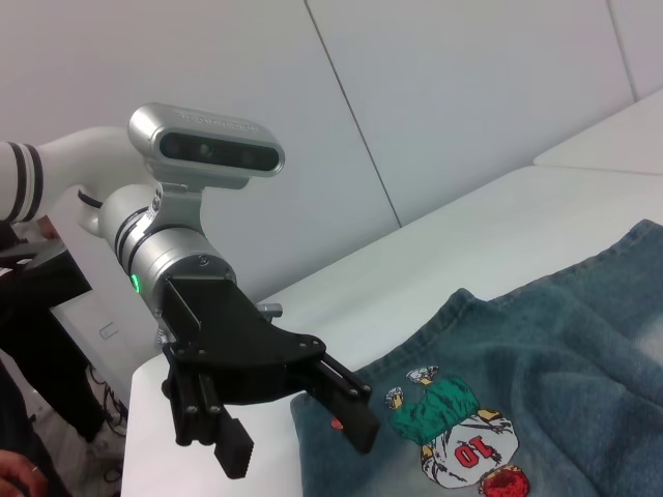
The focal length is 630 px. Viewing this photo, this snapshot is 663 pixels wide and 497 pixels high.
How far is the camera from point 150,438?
1.928ft

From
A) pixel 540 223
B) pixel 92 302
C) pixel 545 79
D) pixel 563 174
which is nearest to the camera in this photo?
pixel 540 223

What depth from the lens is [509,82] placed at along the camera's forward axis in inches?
33.50

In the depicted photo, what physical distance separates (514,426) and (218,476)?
9.48 inches

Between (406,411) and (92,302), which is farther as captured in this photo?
(92,302)

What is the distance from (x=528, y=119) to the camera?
0.872 m

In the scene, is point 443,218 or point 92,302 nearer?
point 443,218

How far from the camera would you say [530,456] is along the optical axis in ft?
1.105

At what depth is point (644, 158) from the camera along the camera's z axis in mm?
702

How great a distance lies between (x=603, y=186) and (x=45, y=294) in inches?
54.43

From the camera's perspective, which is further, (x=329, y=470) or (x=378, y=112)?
(x=378, y=112)

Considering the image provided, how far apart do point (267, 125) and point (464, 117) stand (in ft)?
0.875

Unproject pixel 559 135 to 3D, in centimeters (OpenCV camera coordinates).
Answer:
(31.3, -16.1, 89.0)

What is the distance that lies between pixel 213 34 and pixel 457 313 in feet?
1.532

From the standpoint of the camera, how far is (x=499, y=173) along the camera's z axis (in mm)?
880

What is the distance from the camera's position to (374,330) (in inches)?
23.40

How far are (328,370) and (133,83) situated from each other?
20.74 inches

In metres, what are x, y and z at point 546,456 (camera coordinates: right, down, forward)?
(0.103, 0.102, 0.313)

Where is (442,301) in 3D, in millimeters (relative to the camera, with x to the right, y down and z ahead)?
(99, 49, 590)

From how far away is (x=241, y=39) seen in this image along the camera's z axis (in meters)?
0.756

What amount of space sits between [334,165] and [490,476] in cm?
53.1

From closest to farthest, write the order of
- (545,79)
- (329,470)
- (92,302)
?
(329,470)
(545,79)
(92,302)

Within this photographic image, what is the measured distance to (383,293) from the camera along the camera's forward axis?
2.199 ft
